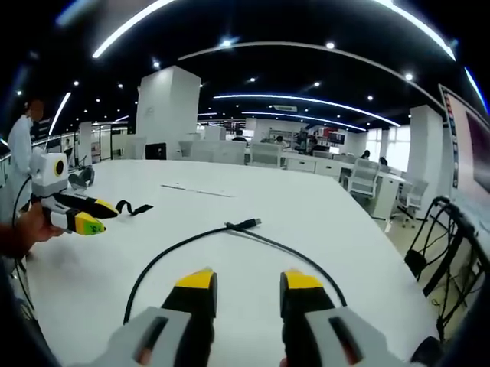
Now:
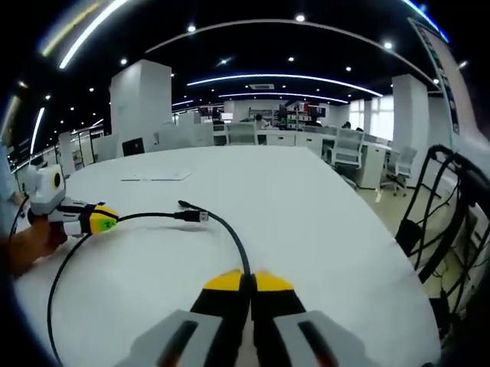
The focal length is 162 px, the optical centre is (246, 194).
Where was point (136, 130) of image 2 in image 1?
[161, 134]
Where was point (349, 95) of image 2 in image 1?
[368, 124]
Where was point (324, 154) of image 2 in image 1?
[341, 182]
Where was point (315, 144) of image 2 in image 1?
[334, 172]
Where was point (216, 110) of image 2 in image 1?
[238, 126]
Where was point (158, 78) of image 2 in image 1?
[188, 86]
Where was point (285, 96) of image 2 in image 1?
[306, 120]
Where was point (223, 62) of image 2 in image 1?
[252, 80]
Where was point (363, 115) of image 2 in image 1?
[380, 145]
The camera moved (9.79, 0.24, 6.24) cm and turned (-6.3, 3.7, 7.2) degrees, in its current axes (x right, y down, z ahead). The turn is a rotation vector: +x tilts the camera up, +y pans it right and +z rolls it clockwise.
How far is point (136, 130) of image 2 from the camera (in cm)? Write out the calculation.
Same point in image 1: (161, 134)
Lens distortion: too large to triangulate
Depth ≈ 226.9 cm
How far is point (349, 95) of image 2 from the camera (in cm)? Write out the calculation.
Same point in image 1: (368, 124)
Lens distortion: too large to triangulate
Depth ≈ 463.9 cm
